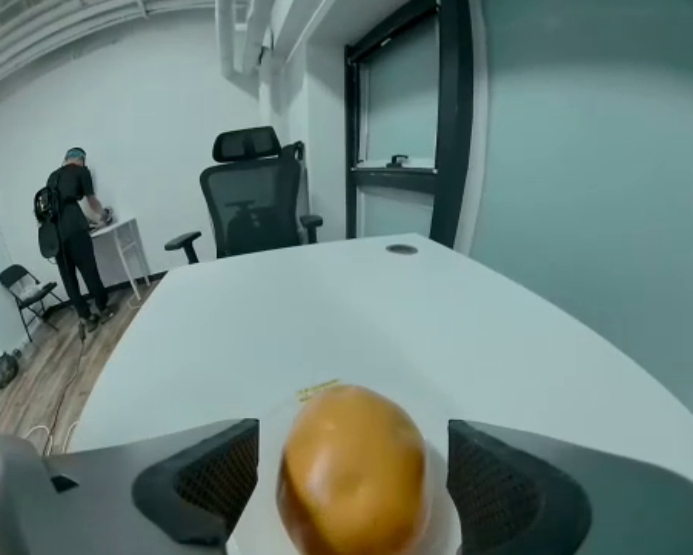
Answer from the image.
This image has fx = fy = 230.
[request] I'd like to know which is nearer the camera: the black office chair at 251,205 or the spot at pixel 312,355.
[reply] Should be the spot at pixel 312,355.
[request] Need depth of the spot at pixel 407,202 from the camera.
[reply] 1217 mm.
[request] distance from camera to the spot at pixel 291,491?
[reply] I'd say 68 mm.
[request] The spot at pixel 384,382: more than 260 mm from the lens or not? Reply YES or NO.
[reply] NO
[request] How much distance separates the camera from the spot at pixel 368,205?
[reply] 1633 mm from the camera.
[request] What is the depth value of the spot at pixel 357,334?
[reply] I'd estimate 250 mm.
[request] Measure the straight-line distance from the black office chair at 251,205 to the spot at pixel 407,202.
[reply] My estimate is 825 mm.
[request] Check whether the distance from the camera to the spot at pixel 229,326 is below 100 mm. Reply YES or NO.
[reply] NO
